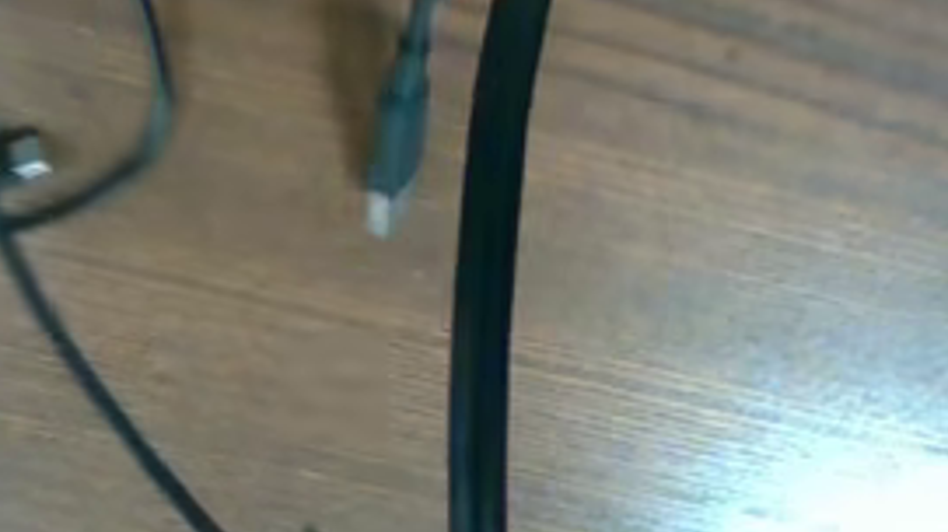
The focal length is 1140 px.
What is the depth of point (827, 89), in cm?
25.4
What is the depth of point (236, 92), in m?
0.254
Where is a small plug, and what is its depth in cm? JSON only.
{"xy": [404, 110], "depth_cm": 25.4}
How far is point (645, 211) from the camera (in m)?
0.263
